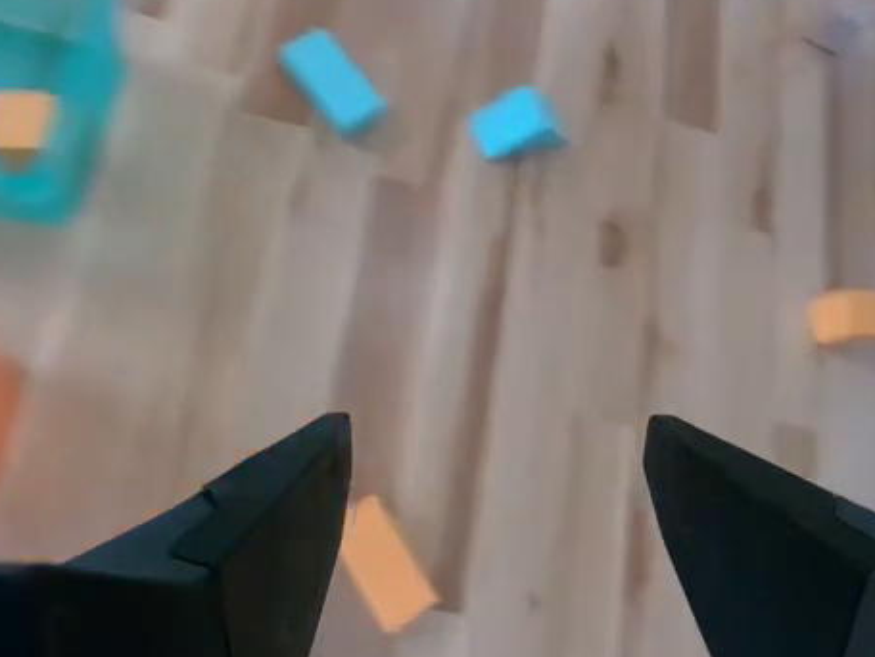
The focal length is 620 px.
Estimate the teal block at pixel (336, 85)'s real width, not how big it looks in the image. -> Approx. 3.3 cm
Hey, which is nearer the camera, the teal block at pixel (336, 85) or the orange block at pixel (392, 581)? -> The orange block
How long is it, the teal block at pixel (336, 85)? -> Approx. 6.4 cm
